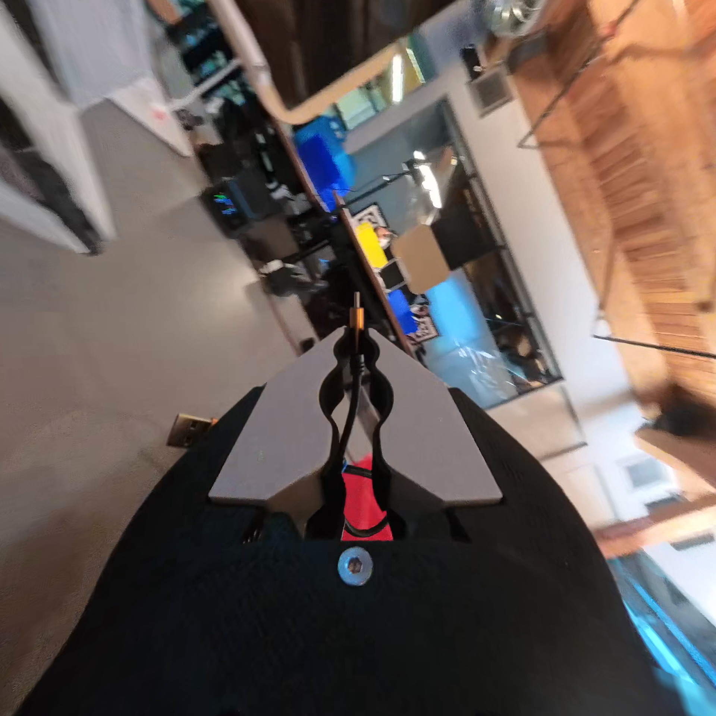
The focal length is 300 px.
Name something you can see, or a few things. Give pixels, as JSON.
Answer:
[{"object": "USB-C cable", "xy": [356, 316]}]

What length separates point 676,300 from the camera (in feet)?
10.019

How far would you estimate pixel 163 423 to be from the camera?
9.23 inches

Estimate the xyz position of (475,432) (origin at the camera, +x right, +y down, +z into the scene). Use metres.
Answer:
(0.031, 0.020, 0.080)

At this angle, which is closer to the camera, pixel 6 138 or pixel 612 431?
pixel 6 138

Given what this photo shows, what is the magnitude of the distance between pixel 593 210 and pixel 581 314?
1.171 m

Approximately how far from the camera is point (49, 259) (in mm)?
206

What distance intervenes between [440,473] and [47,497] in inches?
7.99

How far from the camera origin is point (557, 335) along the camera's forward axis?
3749 mm

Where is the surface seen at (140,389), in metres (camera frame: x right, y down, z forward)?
(-0.166, 0.024, 0.230)

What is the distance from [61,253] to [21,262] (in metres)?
0.031

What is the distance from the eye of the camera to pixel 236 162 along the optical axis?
61.4 cm

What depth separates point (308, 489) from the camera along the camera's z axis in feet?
0.225

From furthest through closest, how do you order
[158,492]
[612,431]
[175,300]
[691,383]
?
[612,431] > [691,383] > [175,300] > [158,492]

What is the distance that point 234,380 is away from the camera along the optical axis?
1.128 feet

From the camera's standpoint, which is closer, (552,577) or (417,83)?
(552,577)

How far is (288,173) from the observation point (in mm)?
1734

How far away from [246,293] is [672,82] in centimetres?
341.6
